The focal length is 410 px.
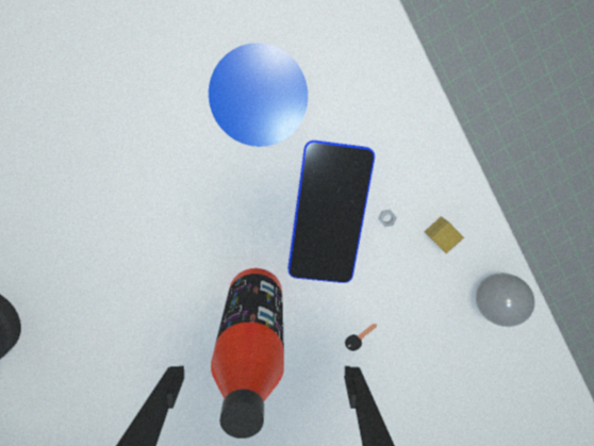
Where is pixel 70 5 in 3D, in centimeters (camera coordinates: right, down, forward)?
(-20.4, -19.6, 36.4)

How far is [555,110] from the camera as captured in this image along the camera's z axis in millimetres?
1109

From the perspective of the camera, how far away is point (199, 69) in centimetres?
38.5

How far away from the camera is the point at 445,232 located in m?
0.420

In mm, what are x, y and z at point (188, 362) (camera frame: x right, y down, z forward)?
(-126, 162, 481)

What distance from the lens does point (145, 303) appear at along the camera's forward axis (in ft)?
1.497

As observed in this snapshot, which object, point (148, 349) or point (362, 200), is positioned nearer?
point (362, 200)

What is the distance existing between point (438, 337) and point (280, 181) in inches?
10.34

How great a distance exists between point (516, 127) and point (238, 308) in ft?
3.436

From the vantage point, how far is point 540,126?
1.120 metres

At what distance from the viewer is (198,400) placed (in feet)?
1.634

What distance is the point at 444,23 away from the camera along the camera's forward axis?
3.379ft

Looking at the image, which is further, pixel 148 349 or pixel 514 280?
pixel 148 349

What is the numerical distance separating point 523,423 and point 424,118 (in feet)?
1.346

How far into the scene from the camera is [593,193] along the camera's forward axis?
118.5 cm

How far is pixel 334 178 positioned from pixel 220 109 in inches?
5.16

